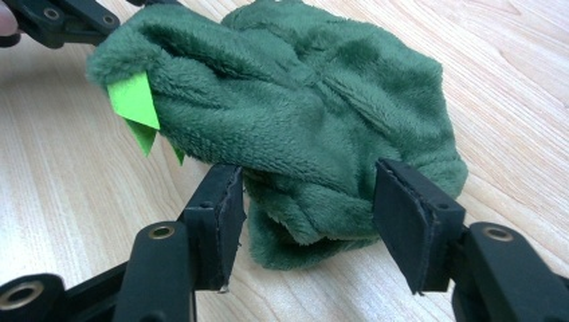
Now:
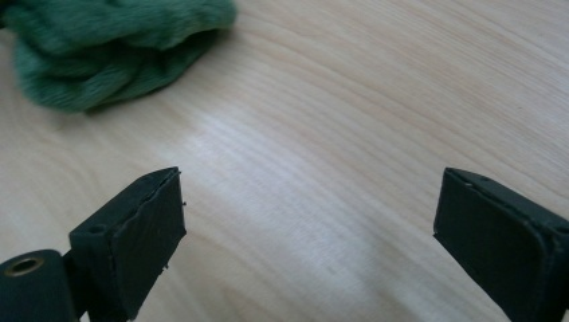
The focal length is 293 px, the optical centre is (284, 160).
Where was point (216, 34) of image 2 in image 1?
hidden
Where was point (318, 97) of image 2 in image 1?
hidden
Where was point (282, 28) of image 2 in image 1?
[491, 186]
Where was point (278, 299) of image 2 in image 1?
out of view
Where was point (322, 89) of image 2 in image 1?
hidden
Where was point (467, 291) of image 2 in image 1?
out of view
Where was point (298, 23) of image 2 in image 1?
[510, 183]
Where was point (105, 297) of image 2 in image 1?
on the gripper
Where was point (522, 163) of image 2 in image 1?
out of view
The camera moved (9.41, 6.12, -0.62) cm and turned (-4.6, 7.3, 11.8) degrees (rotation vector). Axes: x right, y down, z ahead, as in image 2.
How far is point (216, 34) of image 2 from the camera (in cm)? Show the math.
In image 1: hidden, so can't triangulate
Estimated depth ≈ 17.6 cm
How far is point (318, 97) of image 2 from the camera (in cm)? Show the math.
In image 1: hidden, so can't triangulate
Estimated depth ≈ 15.8 cm
